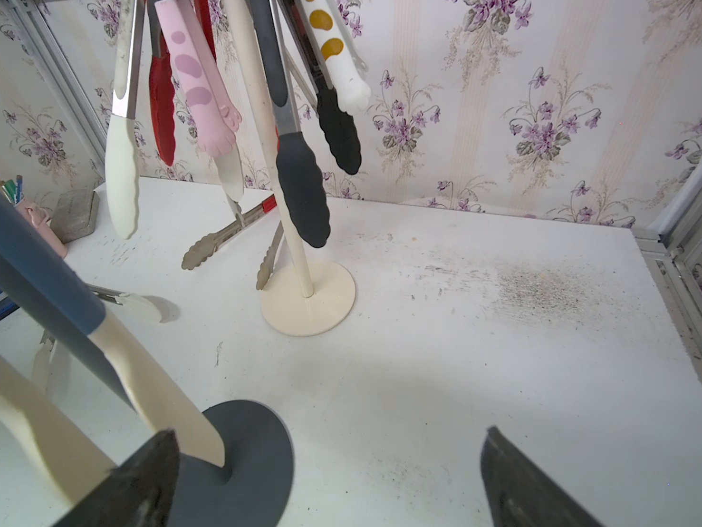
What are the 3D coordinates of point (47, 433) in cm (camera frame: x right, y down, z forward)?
(-10.2, 5.3, 9.8)

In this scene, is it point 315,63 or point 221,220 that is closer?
point 315,63

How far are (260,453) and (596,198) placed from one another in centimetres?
61.8

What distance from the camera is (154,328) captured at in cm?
43.4

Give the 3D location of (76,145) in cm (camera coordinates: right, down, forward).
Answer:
(-68.6, -27.3, 74.1)

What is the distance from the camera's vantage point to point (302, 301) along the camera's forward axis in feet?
1.487

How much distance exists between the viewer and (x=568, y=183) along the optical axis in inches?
22.35

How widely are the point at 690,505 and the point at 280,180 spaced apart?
0.417m

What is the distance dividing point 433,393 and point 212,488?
240 millimetres

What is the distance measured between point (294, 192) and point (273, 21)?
105 mm

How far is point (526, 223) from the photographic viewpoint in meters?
0.554

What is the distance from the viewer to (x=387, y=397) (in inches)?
13.96

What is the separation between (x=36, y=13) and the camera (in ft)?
2.001

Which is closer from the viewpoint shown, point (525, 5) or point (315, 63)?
point (315, 63)

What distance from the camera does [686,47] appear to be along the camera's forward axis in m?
0.440

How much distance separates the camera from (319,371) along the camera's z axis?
0.380m

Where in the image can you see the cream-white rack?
(326,313)

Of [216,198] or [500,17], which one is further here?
[216,198]
